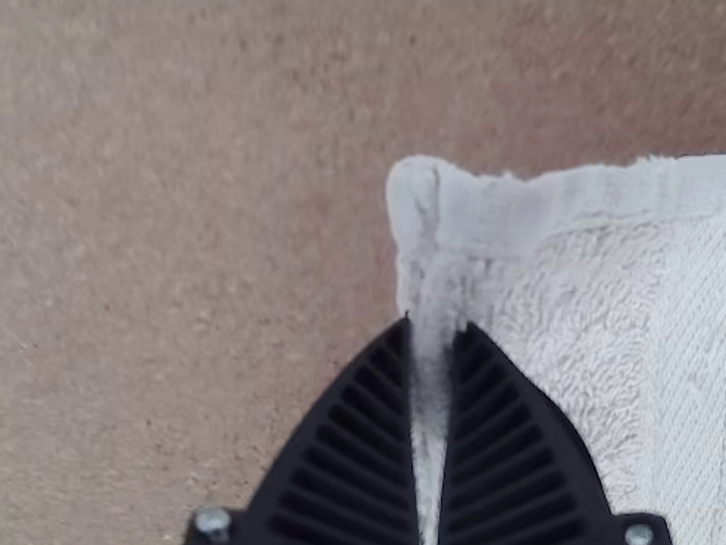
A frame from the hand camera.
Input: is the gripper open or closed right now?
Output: it's nearly closed, with just a narrow gap between the fingers.
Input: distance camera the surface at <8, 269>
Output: 0.169m
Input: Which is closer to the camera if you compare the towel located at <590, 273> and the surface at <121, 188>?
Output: the towel located at <590, 273>
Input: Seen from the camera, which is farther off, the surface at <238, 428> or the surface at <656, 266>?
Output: the surface at <238, 428>
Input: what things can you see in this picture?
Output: a white towel on a brownish surface, with two black ribbed gripper fingers at the bottom.
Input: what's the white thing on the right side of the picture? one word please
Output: towel
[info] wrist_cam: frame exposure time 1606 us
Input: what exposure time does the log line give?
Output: 1606 us
